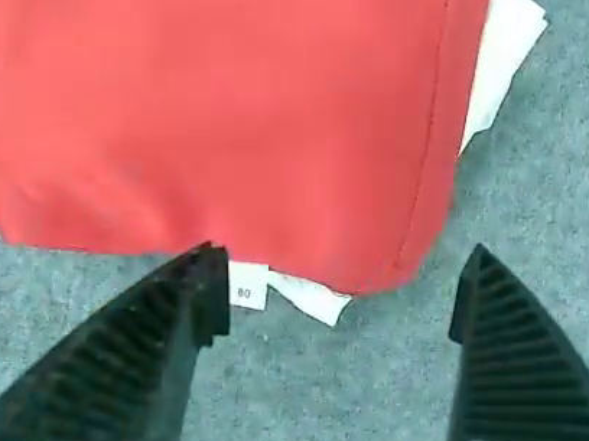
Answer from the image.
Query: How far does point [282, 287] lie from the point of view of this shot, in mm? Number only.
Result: 252
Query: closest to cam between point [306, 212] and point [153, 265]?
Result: point [306, 212]
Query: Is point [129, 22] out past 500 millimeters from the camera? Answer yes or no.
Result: No.
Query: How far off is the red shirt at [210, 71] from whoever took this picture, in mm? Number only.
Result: 208
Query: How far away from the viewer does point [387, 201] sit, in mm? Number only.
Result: 227
